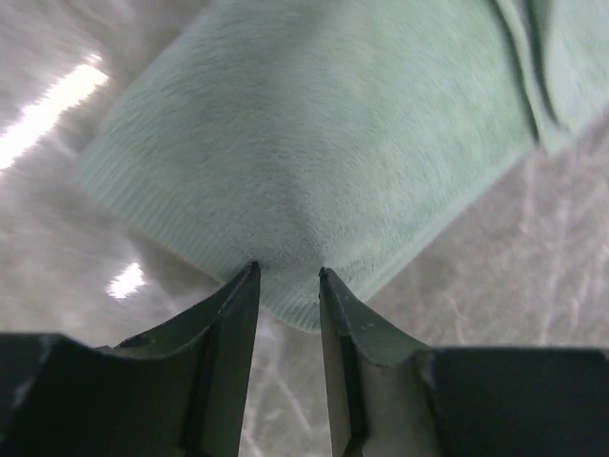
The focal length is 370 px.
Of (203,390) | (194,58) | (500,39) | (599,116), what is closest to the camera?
(203,390)

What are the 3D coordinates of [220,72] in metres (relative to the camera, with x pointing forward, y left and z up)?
(0.119, 0.027, 0.051)

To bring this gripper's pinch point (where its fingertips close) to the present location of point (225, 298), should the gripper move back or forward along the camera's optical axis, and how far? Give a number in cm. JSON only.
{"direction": "back", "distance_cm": 4.3}

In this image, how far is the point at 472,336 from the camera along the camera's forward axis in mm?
226

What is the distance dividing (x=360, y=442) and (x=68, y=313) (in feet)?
0.387

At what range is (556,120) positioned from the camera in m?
0.174

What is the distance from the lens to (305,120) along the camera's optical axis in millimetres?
135

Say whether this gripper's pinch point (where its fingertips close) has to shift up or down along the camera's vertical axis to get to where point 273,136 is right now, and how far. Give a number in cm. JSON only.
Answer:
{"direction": "up", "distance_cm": 5.1}

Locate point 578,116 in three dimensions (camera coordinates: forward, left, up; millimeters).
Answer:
(177, -132, 55)

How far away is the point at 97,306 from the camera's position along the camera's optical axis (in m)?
0.137

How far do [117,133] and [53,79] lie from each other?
0.021 meters

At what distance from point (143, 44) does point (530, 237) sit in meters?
0.210

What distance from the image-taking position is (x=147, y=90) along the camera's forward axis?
0.378ft

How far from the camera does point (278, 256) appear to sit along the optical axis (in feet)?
0.507

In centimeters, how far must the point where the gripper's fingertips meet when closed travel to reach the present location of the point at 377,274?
4.8

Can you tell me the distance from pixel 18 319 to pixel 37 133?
0.067 m

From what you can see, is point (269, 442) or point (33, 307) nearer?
point (33, 307)

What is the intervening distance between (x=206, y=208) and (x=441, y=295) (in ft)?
0.441

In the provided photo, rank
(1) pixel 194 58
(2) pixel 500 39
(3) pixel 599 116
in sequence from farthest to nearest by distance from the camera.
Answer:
(3) pixel 599 116, (2) pixel 500 39, (1) pixel 194 58

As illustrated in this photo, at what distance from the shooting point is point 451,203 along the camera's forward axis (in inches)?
6.75

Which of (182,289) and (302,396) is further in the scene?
(302,396)

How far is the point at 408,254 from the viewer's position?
177 mm

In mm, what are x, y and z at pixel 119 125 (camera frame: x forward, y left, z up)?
(116, 58, 33)

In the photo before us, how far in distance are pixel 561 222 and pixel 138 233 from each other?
0.730 ft

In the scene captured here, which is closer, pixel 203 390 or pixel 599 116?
pixel 203 390

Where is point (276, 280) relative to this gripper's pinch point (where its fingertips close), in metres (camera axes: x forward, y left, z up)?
(0.010, 0.005, -0.003)

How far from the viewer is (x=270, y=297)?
162 millimetres
